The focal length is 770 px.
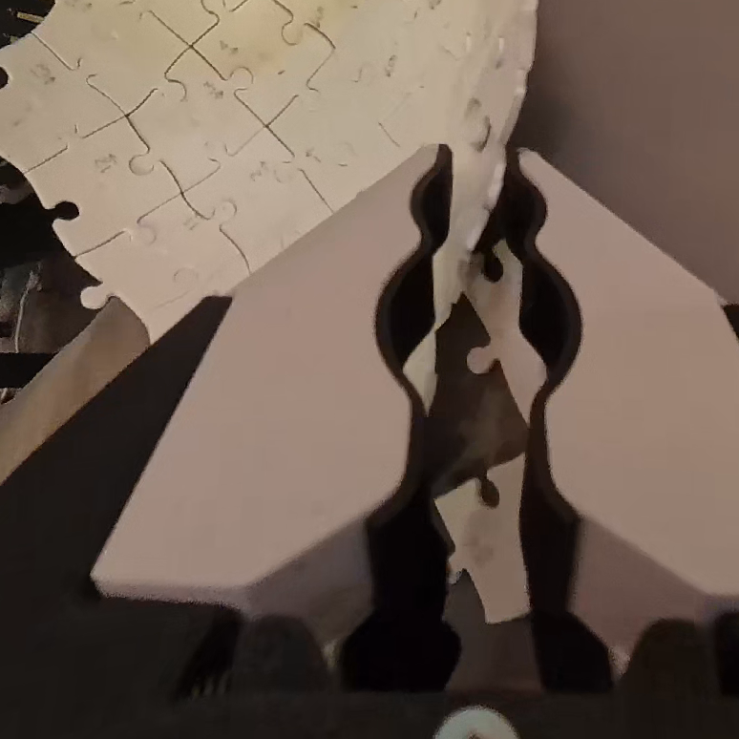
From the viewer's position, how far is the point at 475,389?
0.536ft

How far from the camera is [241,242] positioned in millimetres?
191

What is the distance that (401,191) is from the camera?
0.11m

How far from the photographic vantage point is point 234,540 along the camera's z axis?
0.07m

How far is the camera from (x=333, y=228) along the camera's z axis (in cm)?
10.8

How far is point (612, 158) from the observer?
136 millimetres

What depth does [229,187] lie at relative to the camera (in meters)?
0.19
